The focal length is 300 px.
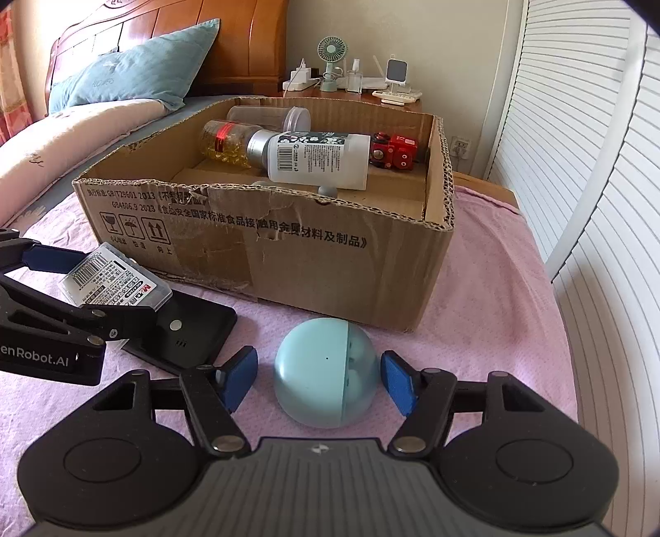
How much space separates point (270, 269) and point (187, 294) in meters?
0.064

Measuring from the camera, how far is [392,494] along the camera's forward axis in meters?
0.043

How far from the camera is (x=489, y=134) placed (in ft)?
3.257

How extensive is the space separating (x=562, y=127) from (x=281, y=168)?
0.701 metres

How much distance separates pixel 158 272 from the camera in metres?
0.203

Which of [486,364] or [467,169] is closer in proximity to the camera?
[486,364]

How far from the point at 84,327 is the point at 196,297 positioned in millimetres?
93

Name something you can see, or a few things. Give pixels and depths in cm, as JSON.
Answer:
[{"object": "pink blanket", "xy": [495, 289], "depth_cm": 20.6}, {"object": "pale-blue egg-shaped case", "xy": [326, 372], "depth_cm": 13.0}, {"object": "cardboard box", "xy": [289, 256], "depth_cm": 15.5}]

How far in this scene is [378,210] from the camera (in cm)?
12.5

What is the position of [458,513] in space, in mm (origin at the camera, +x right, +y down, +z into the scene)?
(23, 38, 36)

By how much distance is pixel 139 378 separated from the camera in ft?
0.263

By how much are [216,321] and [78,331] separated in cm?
8.8

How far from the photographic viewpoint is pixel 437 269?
0.135m

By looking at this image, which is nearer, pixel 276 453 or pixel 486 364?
pixel 276 453

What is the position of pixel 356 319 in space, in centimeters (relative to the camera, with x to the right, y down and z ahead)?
(2.1, 2.0, 17.4)

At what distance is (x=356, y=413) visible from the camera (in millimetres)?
129

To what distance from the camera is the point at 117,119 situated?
640 millimetres

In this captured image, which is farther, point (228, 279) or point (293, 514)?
point (228, 279)
